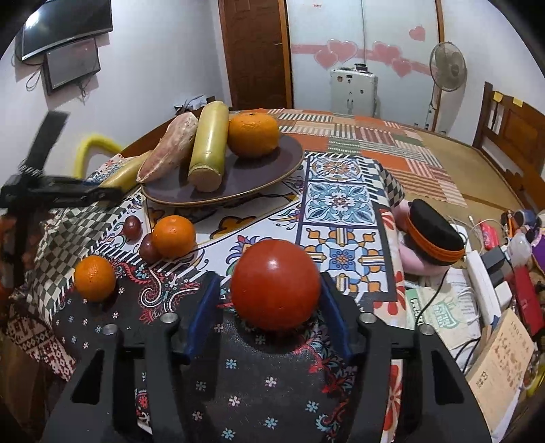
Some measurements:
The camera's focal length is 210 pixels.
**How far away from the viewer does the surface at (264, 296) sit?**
about 92mm

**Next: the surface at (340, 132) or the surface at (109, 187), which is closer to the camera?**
the surface at (109, 187)

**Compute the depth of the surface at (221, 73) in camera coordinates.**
about 2225mm

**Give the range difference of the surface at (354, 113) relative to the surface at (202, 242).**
about 1234mm

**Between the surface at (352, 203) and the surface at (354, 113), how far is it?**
about 1623mm

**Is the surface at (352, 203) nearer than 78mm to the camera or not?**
no

